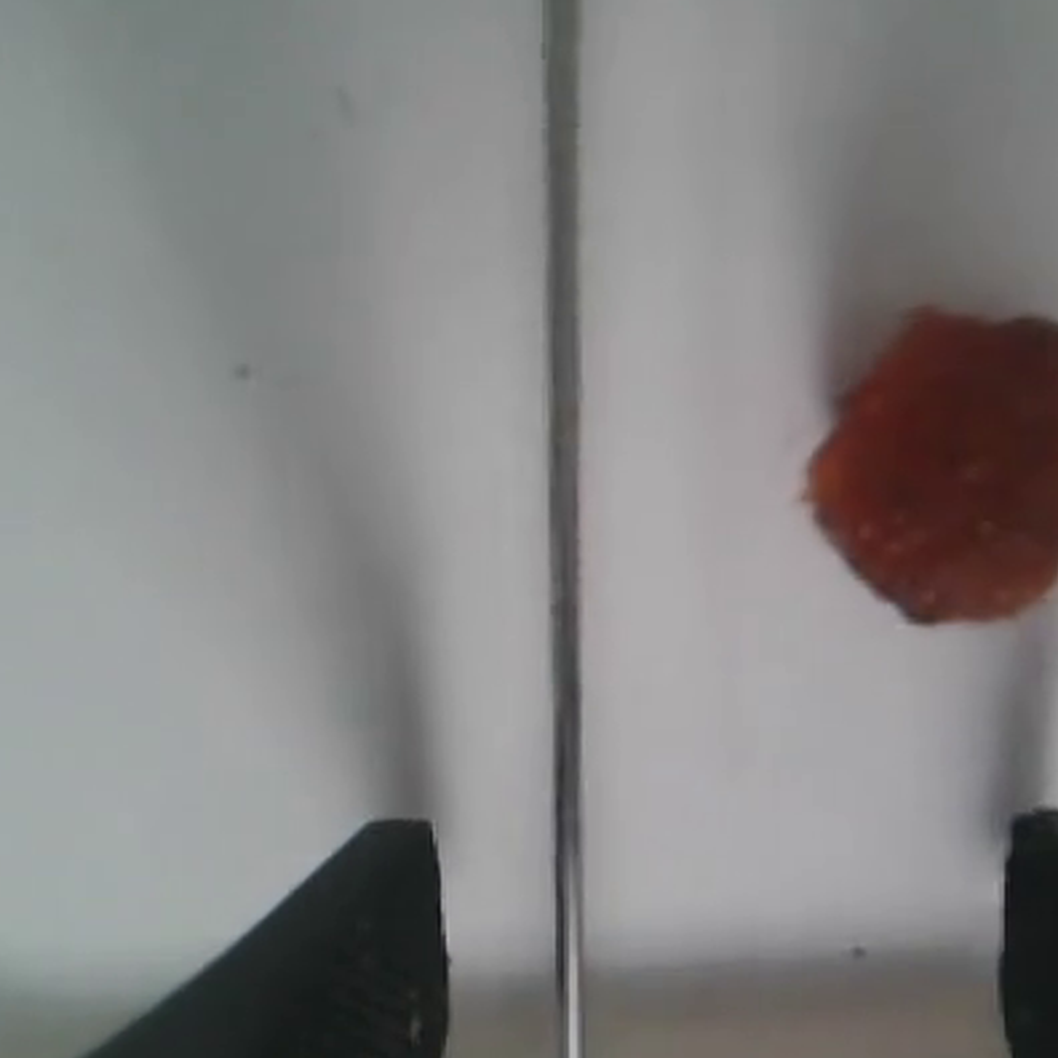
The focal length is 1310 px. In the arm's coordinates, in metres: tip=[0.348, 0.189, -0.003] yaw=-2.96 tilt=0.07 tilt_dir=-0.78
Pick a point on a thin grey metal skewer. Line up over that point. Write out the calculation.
Thin grey metal skewer: at (565, 663)
Spot straight below the gripper: (730, 860)
Error right in the picture ≈ -0.017 m
Error up in the picture ≈ 0.020 m
Picture right, in the arm's axes = (cos(yaw), sin(yaw)) = (cos(-2.96), sin(-2.96)) = (-0.984, -0.181)
Picture up, in the arm's axes = (-sin(yaw), cos(yaw)) = (0.181, -0.984)
Move = error right × picture right + error up × picture up = -0.017 × (-0.984, -0.181) + 0.020 × (0.181, -0.984) = (0.020, -0.017) m
Target = tip + move = (0.348, 0.189) + (0.020, -0.017) = (0.368, 0.172) m
Length of the move = √(0.020² + (-0.017)²) = 0.026 m
Already lined up (within 0.02 m)? 0.026 ≥ 0.02, so no
